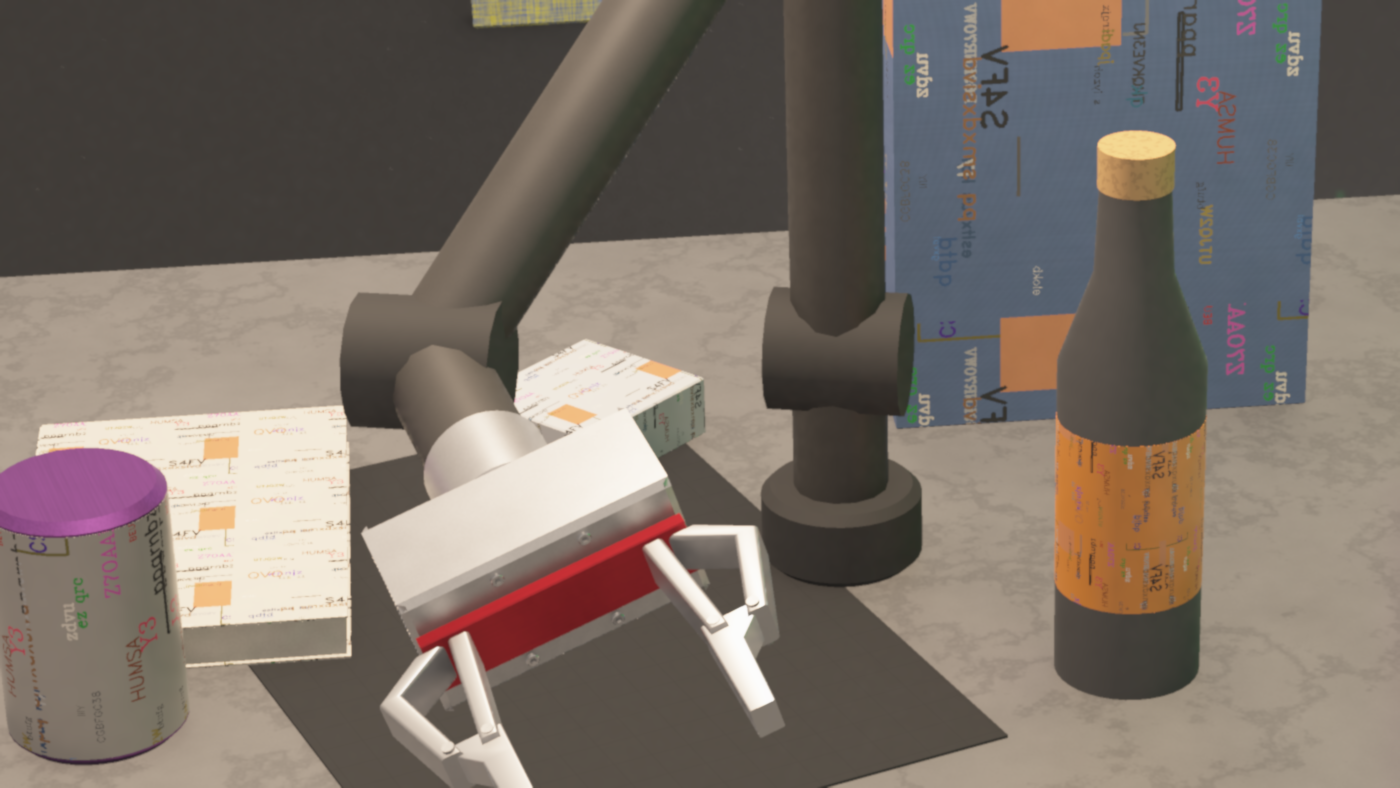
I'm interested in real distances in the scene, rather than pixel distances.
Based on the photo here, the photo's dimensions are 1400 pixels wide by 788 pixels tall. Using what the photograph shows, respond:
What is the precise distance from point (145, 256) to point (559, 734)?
2195mm

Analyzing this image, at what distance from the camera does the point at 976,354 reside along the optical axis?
178.6cm

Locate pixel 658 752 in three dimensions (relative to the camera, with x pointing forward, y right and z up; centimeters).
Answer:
(153.6, -1.7, -14.3)

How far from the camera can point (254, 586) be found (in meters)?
1.632

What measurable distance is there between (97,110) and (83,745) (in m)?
2.570

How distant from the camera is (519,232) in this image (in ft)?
4.857

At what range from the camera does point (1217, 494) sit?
5.674 ft

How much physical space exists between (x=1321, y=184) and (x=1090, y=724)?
227.4cm

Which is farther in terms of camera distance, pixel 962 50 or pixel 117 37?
pixel 117 37

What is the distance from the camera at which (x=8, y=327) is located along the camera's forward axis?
1.938m

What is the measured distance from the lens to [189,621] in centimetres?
160.6

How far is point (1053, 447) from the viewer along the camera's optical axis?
177.8 cm

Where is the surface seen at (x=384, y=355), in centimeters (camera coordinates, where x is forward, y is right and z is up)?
(146.9, -12.1, 1.5)

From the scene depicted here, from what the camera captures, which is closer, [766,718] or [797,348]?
[766,718]

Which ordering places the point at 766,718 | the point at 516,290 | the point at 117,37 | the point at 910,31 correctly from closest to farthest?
1. the point at 766,718
2. the point at 516,290
3. the point at 910,31
4. the point at 117,37

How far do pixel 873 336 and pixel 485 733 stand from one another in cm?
36.7

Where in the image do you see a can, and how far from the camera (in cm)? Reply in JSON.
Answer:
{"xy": [89, 607], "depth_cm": 150.9}

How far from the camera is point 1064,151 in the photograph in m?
1.747
